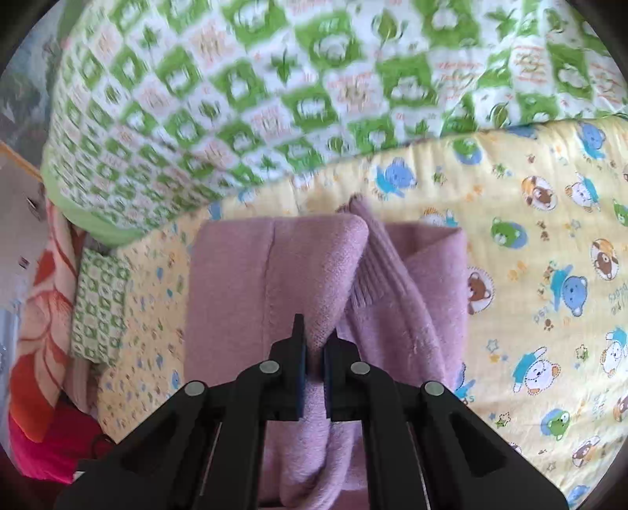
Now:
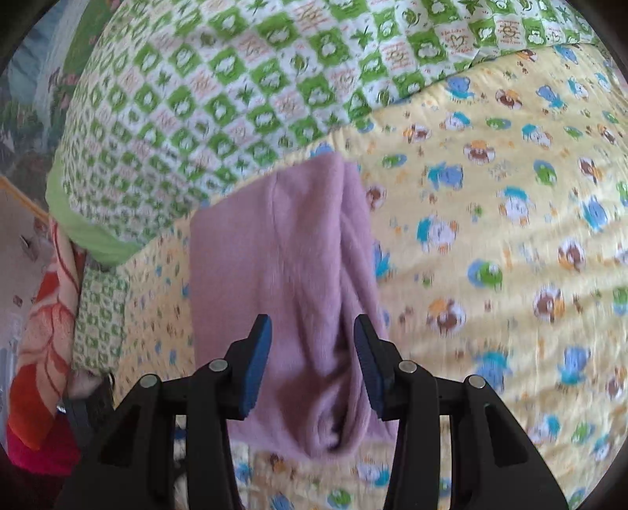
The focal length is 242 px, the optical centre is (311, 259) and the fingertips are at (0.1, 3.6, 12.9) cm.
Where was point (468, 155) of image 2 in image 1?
[594, 261]
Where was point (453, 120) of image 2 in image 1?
[581, 189]
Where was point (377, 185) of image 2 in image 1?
[482, 272]
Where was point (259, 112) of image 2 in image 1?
[304, 97]
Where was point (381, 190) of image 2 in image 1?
[487, 284]
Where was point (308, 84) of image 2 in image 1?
[396, 67]
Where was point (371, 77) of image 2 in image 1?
[490, 81]
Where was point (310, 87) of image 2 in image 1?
[399, 72]
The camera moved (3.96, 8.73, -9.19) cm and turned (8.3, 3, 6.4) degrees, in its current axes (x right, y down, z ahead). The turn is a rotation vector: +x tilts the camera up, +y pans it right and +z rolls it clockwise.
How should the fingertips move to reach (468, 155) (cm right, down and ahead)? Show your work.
In image 1: (594, 261)
Lens distortion: too large to triangulate
Depth ≈ 17.2 cm
Right of the camera ≈ 14.3 cm
Down from the camera ≈ -9.5 cm
From the fingertips = (right, down, depth) − fingertips = (14.3, -9.5, 17.2) − (0.1, 3.6, 12.9) = (14.2, -13.1, 4.3) cm
Between the fingers? no
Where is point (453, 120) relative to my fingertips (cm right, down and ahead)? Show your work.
In image 1: (581, 189)
Lens distortion: too large to triangulate
Depth ≈ 19.1 cm
Right of the camera ≈ 14.9 cm
Down from the camera ≈ -14.6 cm
From the fingertips = (right, down, depth) − fingertips = (14.9, -14.6, 19.1) − (0.1, 3.6, 12.9) = (14.8, -18.2, 6.2) cm
Between the fingers? no
